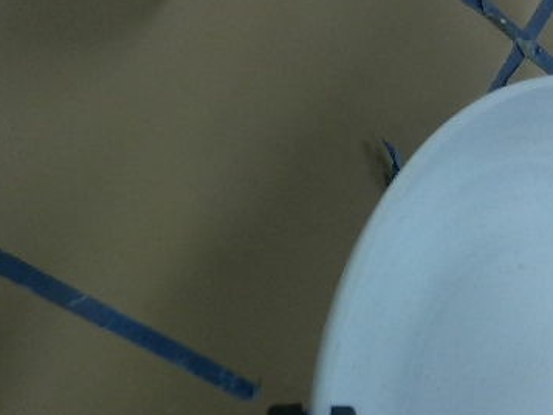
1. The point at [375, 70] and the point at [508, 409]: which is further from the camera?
the point at [375, 70]
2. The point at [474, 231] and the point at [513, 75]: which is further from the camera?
the point at [513, 75]
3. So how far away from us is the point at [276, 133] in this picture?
Around 14.1 in.
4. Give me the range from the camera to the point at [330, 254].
That's 14.8 in.
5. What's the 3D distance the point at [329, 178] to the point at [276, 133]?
It comes to 1.5 in.
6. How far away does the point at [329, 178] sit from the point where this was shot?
Looks like 14.6 in.
